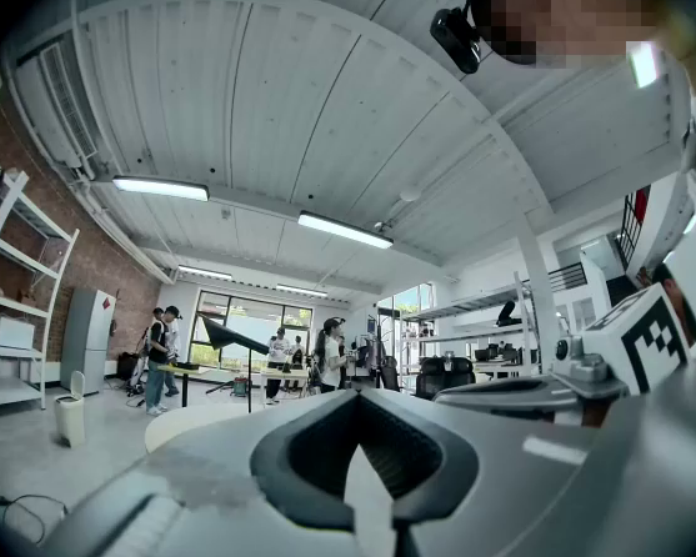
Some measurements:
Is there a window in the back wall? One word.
Yes
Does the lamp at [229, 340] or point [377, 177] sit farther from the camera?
point [377, 177]
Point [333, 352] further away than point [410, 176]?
yes
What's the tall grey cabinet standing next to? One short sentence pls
It stands next to the brick wall on the left.
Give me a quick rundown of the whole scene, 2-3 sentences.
Wide fisheye view of a bright workshop-like room with a white ceiling, strip lights and a brick wall on the left. Several people are standing around in the background near tables and windows, with shelving on both sides. Grey gripper hardware fills the foreground, and a black-and-white marker block is at the right.
